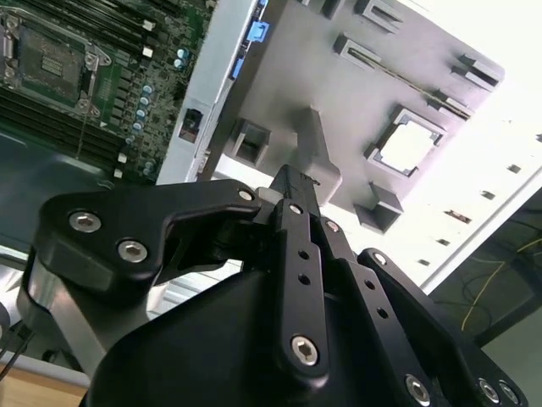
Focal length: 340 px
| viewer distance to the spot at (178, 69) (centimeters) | 32 |
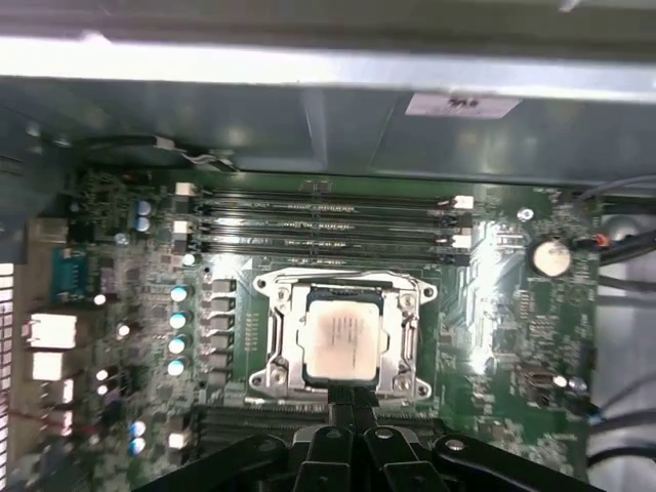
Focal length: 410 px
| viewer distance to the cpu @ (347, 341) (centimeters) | 23 |
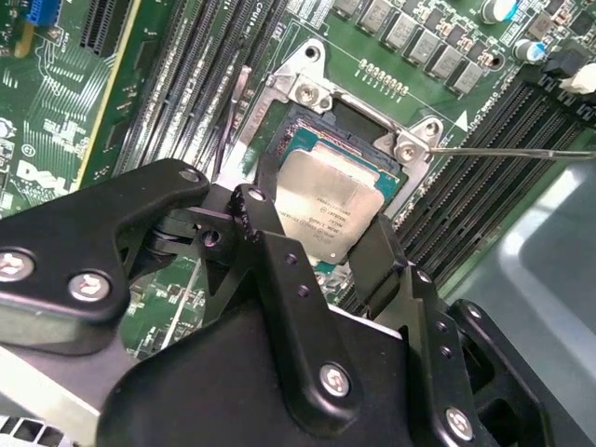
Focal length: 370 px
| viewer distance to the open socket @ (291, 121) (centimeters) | 14 |
